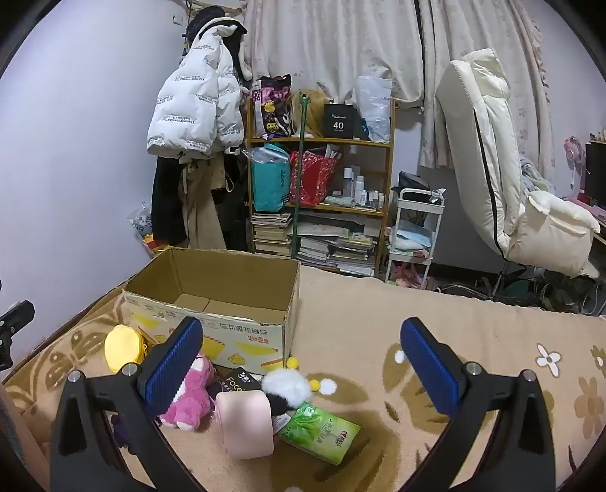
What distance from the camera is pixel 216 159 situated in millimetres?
1098

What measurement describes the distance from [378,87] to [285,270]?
0.990m

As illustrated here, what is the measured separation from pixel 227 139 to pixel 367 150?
748 millimetres

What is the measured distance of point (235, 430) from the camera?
174 mm

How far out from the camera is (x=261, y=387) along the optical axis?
253 mm

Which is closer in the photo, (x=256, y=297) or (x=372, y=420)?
(x=372, y=420)

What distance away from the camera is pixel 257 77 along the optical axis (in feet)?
3.442

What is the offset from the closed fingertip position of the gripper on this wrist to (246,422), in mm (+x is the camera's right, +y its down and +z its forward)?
(-56, 134, 54)

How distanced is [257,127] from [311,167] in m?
0.338

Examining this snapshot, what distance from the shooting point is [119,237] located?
0.995 m

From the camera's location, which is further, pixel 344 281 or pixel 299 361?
pixel 344 281

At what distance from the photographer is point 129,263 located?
1091mm

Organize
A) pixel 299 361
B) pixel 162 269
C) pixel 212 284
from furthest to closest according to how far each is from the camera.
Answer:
pixel 212 284
pixel 162 269
pixel 299 361

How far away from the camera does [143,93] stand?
0.876m

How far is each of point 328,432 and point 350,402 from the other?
0.230ft

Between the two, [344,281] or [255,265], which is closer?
[255,265]

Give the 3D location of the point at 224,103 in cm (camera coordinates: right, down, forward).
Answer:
(-34.2, -65.3, 84.5)

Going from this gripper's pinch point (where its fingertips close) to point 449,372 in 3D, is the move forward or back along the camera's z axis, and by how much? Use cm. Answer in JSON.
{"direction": "back", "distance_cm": 7.0}

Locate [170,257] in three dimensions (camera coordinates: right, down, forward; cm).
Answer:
(-24.4, 1.2, 38.4)

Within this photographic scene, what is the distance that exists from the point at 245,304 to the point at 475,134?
0.829m

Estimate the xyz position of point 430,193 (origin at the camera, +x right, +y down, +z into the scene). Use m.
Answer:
(0.513, -0.231, 0.812)

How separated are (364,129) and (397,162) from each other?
335mm

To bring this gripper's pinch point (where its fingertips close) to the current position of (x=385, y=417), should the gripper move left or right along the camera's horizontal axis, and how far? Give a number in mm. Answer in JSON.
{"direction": "right", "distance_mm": 106}

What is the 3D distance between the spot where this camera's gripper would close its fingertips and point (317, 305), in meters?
0.329

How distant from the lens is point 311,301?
1.509ft

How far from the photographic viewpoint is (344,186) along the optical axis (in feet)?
3.728

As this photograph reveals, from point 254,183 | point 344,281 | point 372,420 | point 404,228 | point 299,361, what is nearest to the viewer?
point 372,420
